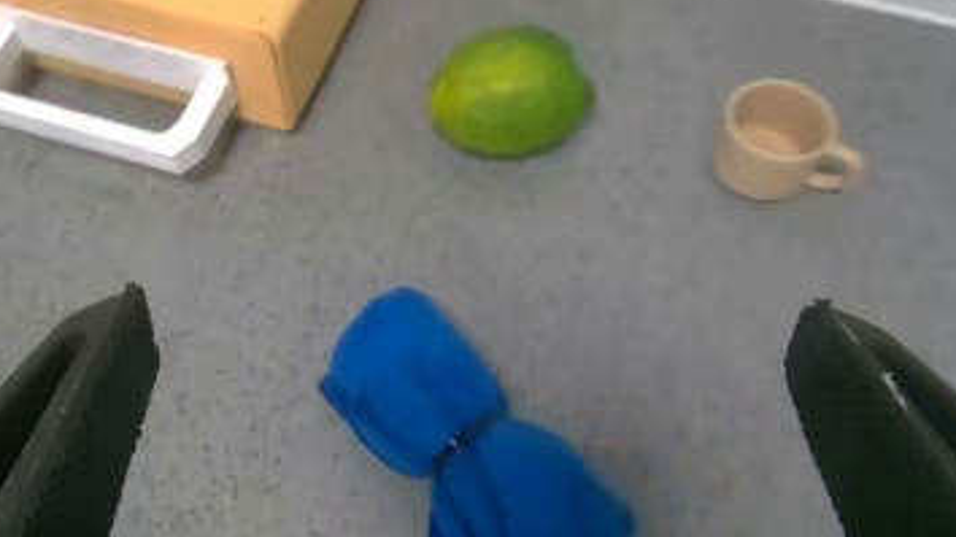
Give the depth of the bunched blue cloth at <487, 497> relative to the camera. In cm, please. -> I'd estimate 36.2 centimeters.
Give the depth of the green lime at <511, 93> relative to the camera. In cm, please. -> I'd estimate 44.2 centimeters.
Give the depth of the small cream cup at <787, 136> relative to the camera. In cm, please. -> I'd estimate 46.3 centimeters.
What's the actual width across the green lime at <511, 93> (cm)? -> I'd estimate 7.8 centimeters.
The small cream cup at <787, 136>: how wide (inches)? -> Just about 2.4 inches.
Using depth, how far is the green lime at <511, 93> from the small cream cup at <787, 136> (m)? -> Looks like 0.151 meters.
